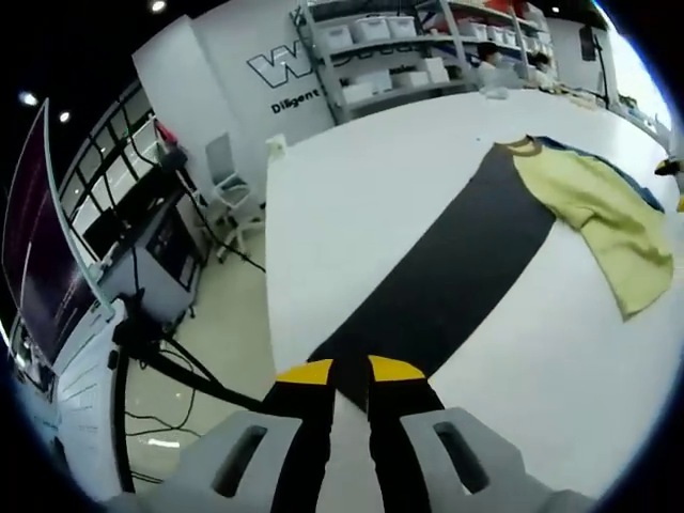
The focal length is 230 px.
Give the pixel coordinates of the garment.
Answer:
[599, 208]

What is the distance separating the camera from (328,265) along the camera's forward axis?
274 millimetres

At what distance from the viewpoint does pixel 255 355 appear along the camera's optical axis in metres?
1.130

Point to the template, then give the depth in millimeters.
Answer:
[460, 267], 208 millimeters

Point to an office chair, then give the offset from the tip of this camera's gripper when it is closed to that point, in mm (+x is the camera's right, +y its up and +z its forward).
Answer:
(230, 187), offset (-960, 615, 1524)

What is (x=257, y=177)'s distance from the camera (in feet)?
7.391

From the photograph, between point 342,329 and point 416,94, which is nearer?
point 342,329

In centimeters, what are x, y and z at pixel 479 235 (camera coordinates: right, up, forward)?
(15.1, 2.3, 22.5)

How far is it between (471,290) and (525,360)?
8.5 centimetres

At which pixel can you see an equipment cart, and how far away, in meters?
[160, 235], 1.379 meters

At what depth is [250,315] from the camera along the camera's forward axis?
134.5 cm

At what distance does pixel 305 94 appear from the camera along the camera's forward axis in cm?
196.2

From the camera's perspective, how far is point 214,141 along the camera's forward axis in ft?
4.925

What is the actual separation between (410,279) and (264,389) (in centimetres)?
111.5

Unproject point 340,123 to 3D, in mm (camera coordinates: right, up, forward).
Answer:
(-67, 1462, 2210)

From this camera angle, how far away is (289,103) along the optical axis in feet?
6.468

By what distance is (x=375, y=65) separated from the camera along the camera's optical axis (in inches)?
75.51

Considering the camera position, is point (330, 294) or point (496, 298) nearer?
point (496, 298)

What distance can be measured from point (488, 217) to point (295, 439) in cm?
28.6

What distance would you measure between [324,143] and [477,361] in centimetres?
72.6

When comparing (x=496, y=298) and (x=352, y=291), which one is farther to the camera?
(x=352, y=291)
